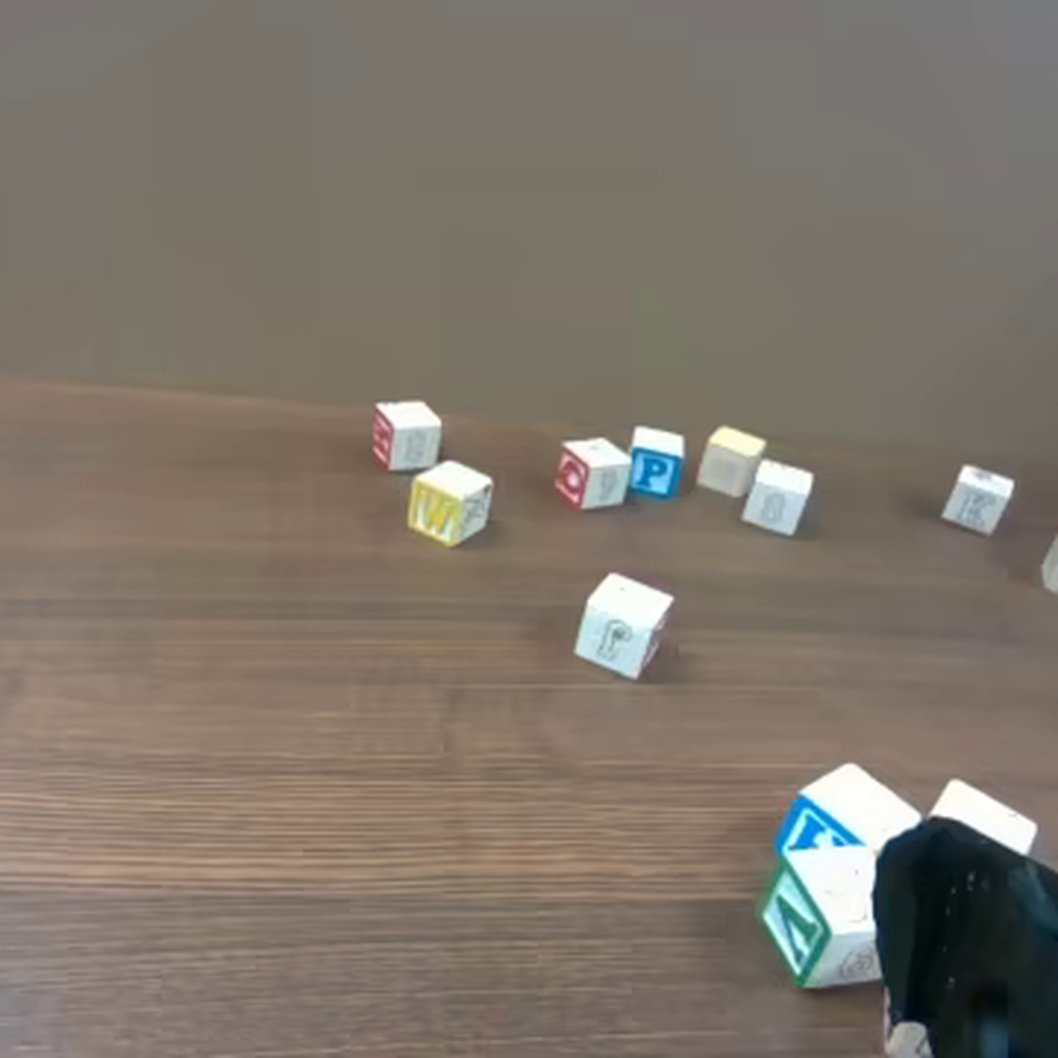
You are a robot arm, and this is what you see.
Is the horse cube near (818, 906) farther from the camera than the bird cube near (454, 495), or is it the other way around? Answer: the bird cube
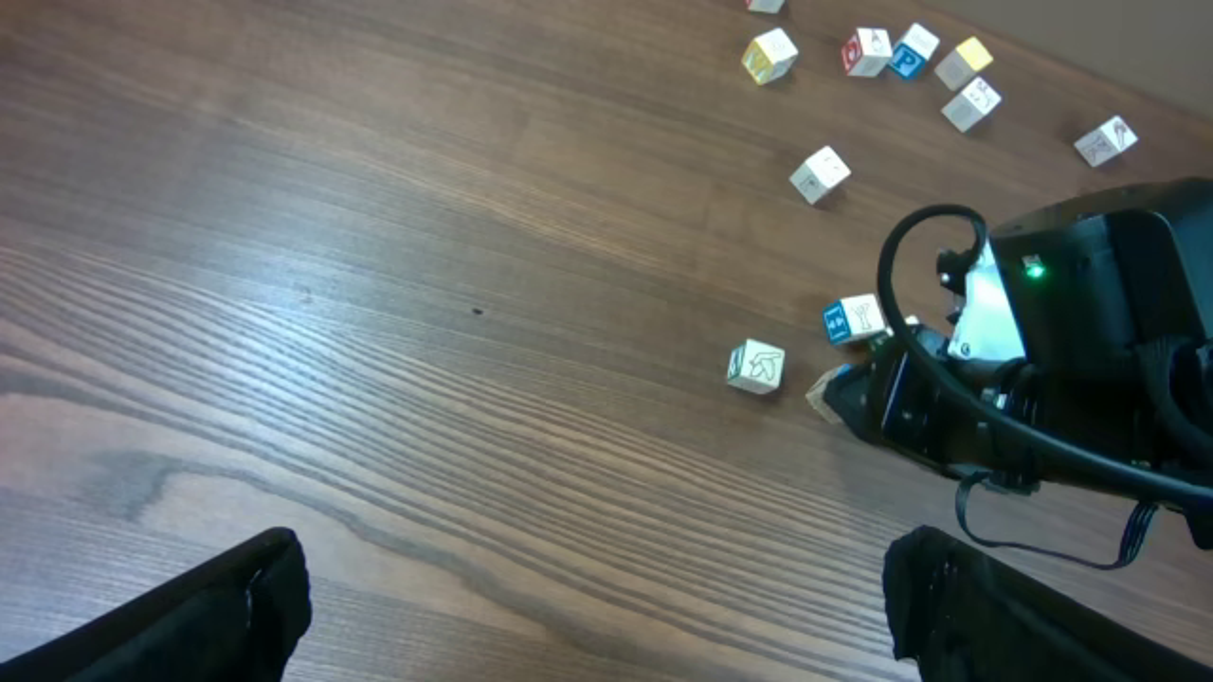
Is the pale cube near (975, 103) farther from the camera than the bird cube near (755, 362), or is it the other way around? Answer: the pale cube
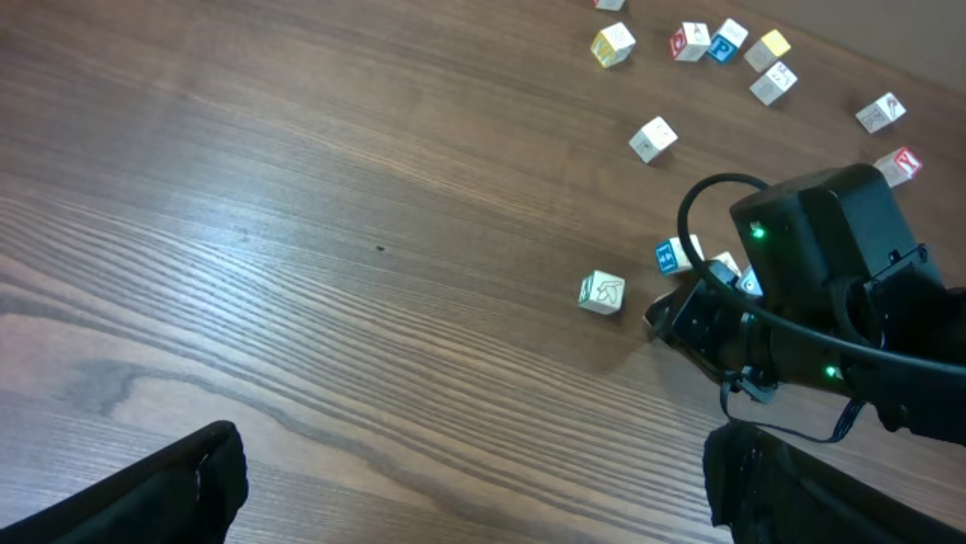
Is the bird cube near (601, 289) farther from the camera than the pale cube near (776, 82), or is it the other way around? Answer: the pale cube
